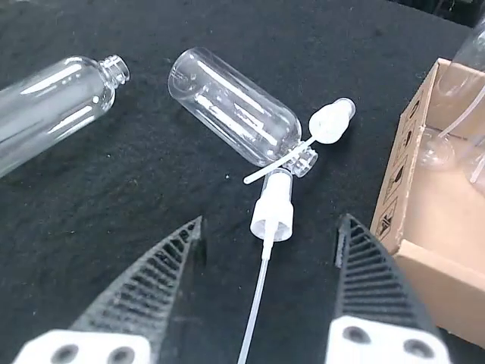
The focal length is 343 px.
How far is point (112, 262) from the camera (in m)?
0.185
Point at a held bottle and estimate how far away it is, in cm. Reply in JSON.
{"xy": [57, 102], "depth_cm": 21.9}
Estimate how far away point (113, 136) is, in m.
0.233
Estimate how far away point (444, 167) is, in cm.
23.5
